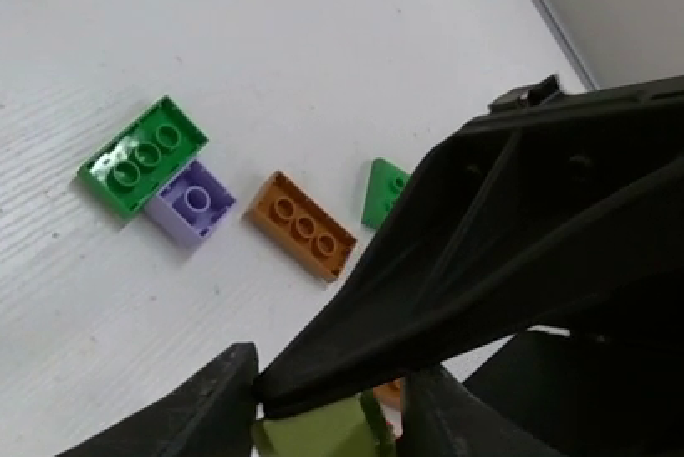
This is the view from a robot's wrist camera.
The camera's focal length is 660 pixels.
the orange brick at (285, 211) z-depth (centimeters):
37.2
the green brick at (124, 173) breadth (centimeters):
3.1
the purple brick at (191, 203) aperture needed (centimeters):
3.5
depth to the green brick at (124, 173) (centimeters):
31.8
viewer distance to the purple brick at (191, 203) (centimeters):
33.1
